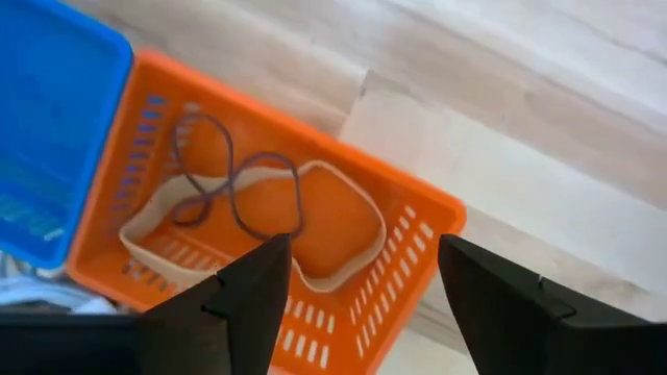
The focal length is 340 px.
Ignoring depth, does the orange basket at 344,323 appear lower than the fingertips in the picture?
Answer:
yes
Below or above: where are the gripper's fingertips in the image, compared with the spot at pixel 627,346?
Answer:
above
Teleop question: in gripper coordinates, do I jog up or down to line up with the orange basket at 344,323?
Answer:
down
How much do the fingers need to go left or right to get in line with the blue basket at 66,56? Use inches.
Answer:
left by 6.5 inches
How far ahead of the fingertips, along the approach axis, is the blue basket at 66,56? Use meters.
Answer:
0.110 meters
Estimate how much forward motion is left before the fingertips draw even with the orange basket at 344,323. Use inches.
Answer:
2.6 inches
